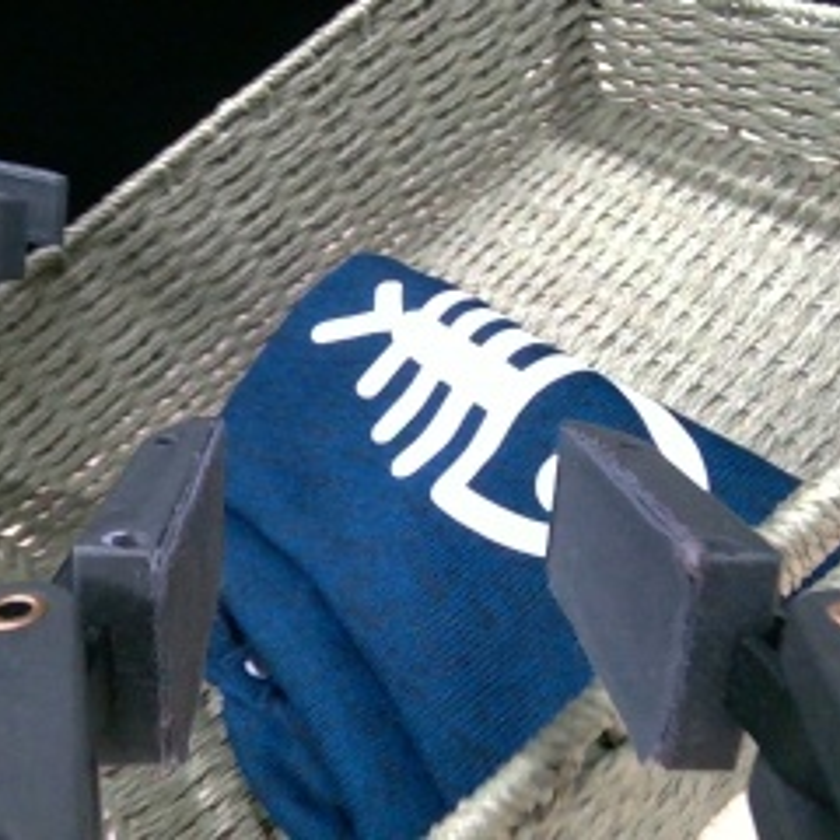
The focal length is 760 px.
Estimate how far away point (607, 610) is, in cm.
8.6
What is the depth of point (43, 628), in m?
0.066
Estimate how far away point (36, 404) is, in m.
0.325
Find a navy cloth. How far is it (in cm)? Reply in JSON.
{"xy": [393, 663], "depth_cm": 21.3}
